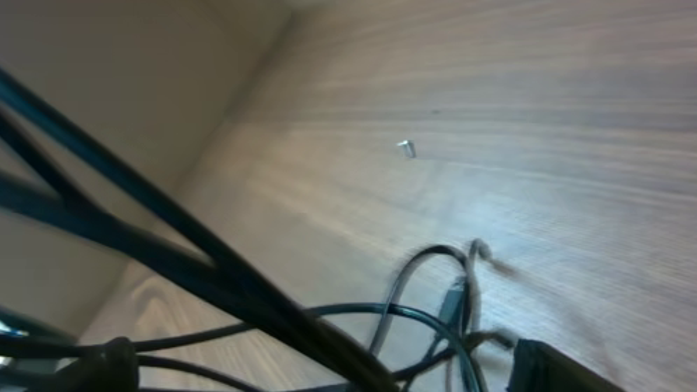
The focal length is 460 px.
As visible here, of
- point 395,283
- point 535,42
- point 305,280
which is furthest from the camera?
point 305,280

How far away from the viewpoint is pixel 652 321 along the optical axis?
24.0 centimetres

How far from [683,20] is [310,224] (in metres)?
0.364

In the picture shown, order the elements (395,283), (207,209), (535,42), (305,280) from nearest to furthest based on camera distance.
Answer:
(395,283) < (535,42) < (305,280) < (207,209)

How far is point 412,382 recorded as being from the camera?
0.317 m

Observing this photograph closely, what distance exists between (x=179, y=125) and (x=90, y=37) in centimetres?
21.3

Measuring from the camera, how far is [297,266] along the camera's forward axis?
0.478 metres

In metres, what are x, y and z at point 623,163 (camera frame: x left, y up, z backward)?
(-0.175, 0.021, -0.294)

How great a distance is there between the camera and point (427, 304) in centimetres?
34.1

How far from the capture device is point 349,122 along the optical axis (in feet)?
1.839

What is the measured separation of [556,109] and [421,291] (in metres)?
0.173

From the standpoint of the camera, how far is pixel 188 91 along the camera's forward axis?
874 millimetres

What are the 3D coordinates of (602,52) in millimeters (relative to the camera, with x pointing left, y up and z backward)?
(-193, 109, -350)

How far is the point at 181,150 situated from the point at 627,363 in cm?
82.5

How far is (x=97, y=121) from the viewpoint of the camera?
31.54 inches

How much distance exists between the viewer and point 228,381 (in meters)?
0.457

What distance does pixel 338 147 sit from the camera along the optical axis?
547 mm

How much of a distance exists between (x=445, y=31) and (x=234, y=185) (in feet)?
1.262

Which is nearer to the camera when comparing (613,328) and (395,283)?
(613,328)

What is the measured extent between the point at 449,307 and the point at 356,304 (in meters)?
0.094

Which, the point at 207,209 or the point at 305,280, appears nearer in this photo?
the point at 305,280

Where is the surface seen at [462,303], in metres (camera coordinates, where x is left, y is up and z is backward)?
(-0.079, -0.075, -0.320)
